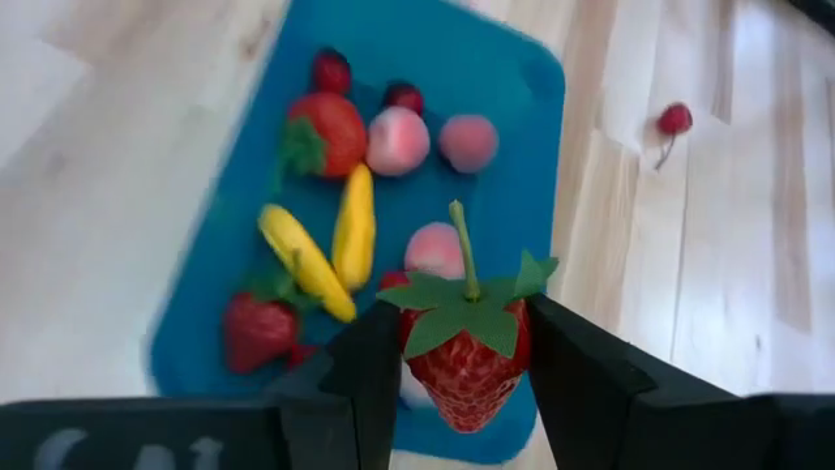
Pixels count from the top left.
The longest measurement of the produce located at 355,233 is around 6.2 cm.
